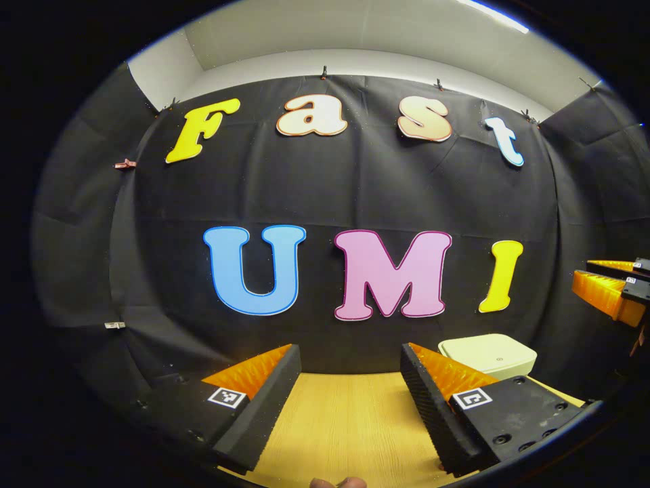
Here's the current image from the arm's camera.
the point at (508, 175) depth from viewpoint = 0.556 metres.
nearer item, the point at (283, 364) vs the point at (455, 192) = The point at (283, 364).
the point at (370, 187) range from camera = 0.596 metres.
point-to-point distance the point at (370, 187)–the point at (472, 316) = 0.581 metres.
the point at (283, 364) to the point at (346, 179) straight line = 0.577 metres.
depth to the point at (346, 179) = 0.600 metres.
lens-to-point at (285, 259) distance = 0.603 metres.
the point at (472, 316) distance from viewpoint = 0.561 metres.
